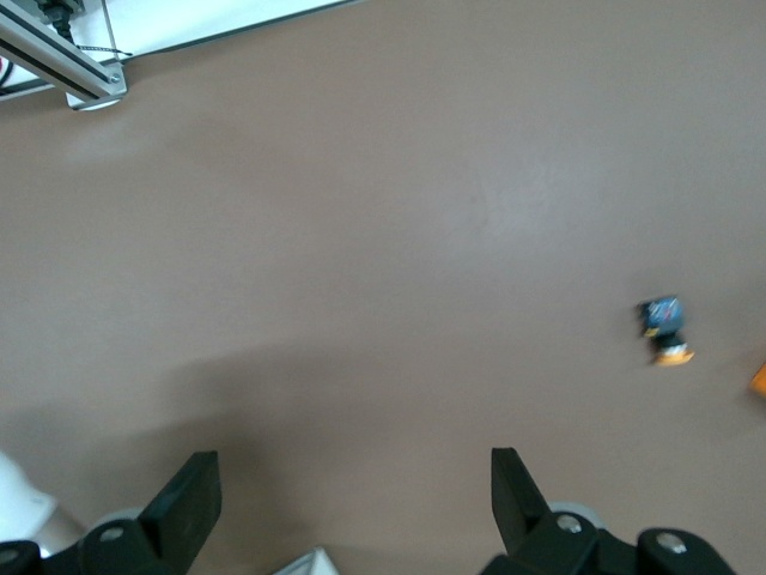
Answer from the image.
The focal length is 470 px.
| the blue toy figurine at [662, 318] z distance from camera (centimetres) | 55 |
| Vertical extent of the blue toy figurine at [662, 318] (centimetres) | 3 |
